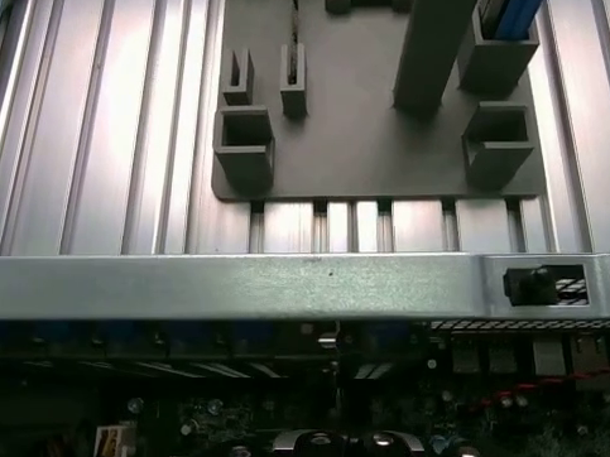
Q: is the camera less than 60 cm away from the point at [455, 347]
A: Yes.
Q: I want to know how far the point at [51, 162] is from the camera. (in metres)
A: Around 0.329 m.
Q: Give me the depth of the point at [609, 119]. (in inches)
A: Around 12.7 in.
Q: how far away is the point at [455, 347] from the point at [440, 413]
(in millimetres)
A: Around 35 mm.
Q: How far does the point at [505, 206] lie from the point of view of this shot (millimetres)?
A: Around 310 mm.
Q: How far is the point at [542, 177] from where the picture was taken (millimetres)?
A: Around 309 mm.
